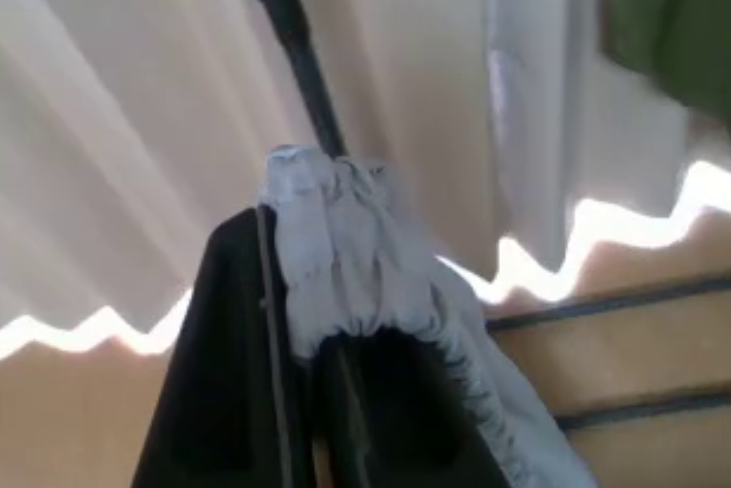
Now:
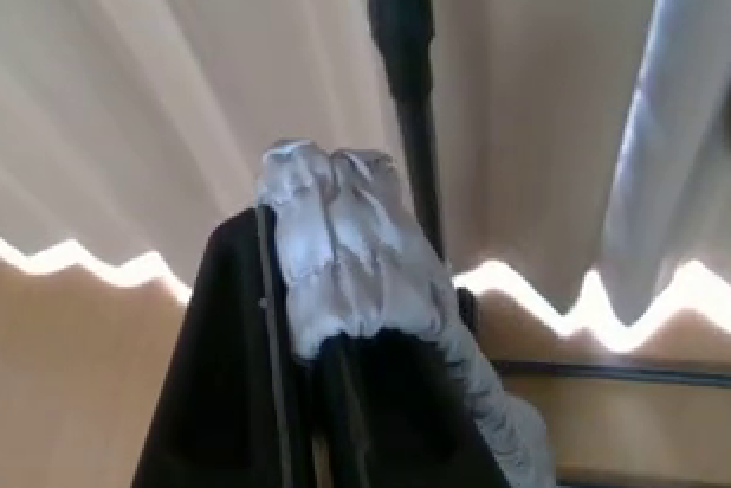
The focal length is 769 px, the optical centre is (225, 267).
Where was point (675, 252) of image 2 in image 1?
[571, 191]
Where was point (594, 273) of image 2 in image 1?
[507, 235]
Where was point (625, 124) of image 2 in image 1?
[491, 87]
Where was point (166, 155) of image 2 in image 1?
[101, 203]
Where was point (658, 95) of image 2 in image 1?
[514, 47]
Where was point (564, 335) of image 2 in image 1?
[496, 300]
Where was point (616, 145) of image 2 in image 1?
[487, 111]
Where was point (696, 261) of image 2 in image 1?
[587, 200]
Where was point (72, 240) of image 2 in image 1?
[25, 314]
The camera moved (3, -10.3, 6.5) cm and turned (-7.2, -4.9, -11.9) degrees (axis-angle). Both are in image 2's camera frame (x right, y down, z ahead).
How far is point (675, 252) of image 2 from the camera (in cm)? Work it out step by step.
Same point in image 1: (571, 191)
Lens distortion: small
Corrected for the turn = (571, 191) rotated by (7.2, 4.9, 11.9) degrees = (678, 172)
Shift in y = 172 - 252 = -80 px
Pixels from centre = 172 - 267 = -95 px
Depth = (focal length · move down - pixels from centre · move ahead) / shift = (769 · (-10.3) - (-95) · 6.5) / (-80) = (-7920.7 - (-617.5)) / (-80) = -7303.2 / (-80) = 91.3 cm
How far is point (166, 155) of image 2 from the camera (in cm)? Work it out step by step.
Same point in image 1: (101, 203)
Lens distortion: small
Corrected for the turn = (101, 203) rotated by (7.2, 4.9, 11.9) degrees = (192, 88)
Shift in y = 88 - 155 = -67 px
Pixels from centre = 88 - 267 = -179 px
Depth = (focal length · move down - pixels from centre · move ahead) / shift = (769 · (-10.3) - (-179) · 6.5) / (-67) = (-7920.7 - (-1163.5)) / (-67) = -6757.2 / (-67) = 100.9 cm
